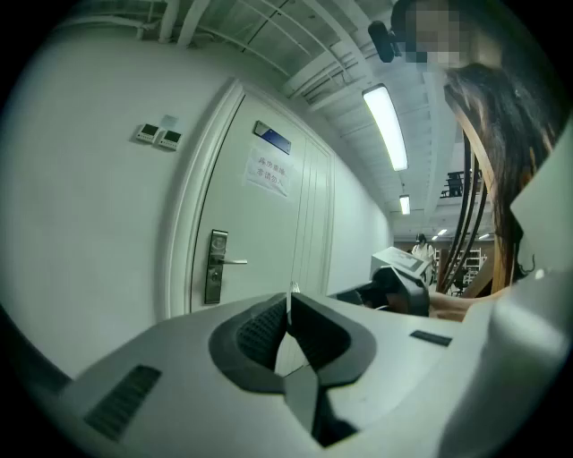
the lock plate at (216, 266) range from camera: 516 mm
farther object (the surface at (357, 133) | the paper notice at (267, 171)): The surface at (357, 133)
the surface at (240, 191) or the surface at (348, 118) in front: The surface at (240, 191)
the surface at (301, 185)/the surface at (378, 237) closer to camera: The surface at (301, 185)
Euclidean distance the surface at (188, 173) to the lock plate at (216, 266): 387 mm
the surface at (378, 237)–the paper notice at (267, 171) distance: 2473 mm
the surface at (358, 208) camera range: 1570 mm
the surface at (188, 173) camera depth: 433 mm
